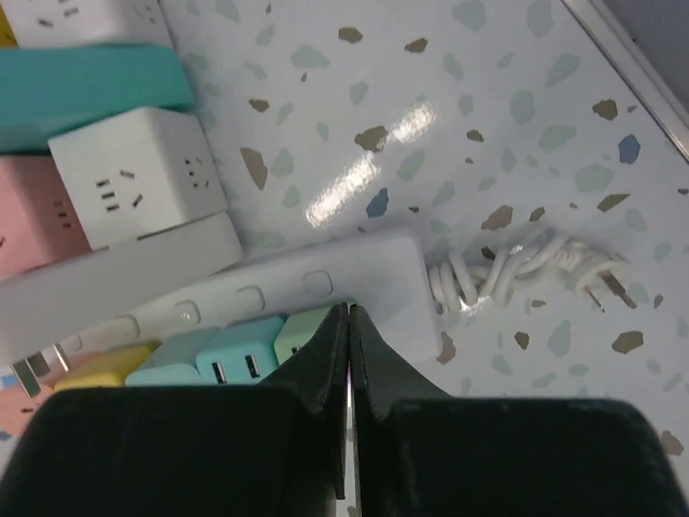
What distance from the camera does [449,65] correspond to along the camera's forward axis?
235mm

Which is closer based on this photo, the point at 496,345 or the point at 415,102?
the point at 415,102

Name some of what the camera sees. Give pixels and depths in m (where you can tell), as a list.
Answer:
- short white cord (506, 270)
- white socket cube (141, 173): 0.205 m
- green plug (307, 324)

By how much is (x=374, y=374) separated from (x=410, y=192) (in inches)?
7.01

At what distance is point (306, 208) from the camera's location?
0.261m

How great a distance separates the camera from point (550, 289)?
0.260 metres

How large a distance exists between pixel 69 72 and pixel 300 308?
158mm

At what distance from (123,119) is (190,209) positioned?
0.051 metres

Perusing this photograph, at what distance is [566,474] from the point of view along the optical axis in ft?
0.100

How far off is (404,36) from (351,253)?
0.124 meters

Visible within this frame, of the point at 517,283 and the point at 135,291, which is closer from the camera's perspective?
the point at 135,291

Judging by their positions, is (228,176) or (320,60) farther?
(228,176)

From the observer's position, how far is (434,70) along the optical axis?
0.236 m

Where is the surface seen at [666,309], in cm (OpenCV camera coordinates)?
(19.2, 2.7, 25.6)

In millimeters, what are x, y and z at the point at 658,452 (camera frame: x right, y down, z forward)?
(23, 14, 32)

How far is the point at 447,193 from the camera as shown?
0.252 metres

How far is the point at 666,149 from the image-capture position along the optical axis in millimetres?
236

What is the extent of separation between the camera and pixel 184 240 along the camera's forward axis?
8.58 inches
